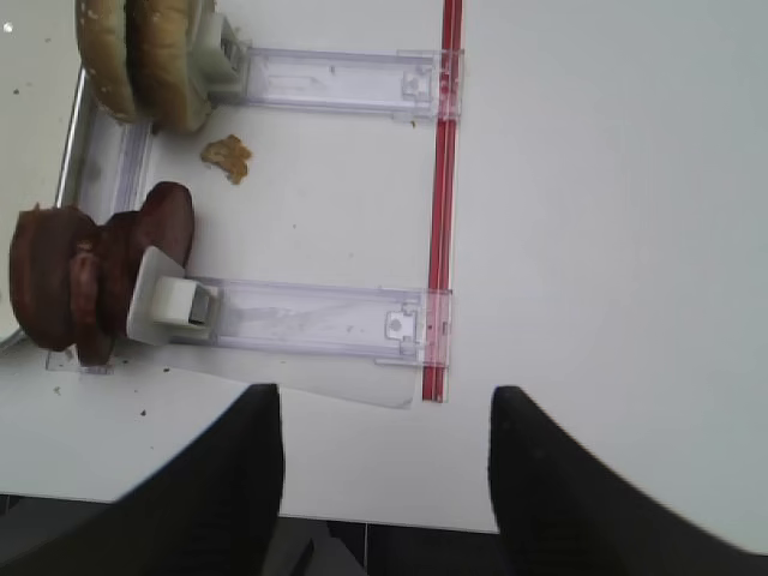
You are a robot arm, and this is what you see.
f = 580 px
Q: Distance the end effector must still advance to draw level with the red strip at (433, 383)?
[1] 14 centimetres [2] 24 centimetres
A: [1]
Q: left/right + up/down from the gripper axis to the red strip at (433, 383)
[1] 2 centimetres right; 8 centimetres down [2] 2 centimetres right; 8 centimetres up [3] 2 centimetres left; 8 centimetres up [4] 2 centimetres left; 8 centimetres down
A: [1]
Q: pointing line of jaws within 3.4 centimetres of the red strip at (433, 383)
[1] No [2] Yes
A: [1]
